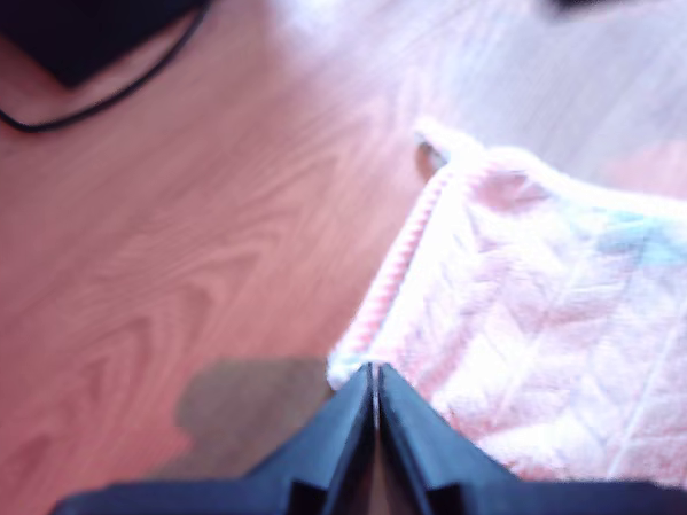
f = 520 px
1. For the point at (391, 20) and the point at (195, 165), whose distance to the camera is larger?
point at (391, 20)
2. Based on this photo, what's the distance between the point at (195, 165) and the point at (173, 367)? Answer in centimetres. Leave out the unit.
11.7
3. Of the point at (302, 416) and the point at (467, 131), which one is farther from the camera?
point at (467, 131)
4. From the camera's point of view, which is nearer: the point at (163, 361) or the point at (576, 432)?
point at (576, 432)
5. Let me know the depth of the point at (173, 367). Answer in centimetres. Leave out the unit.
23.4
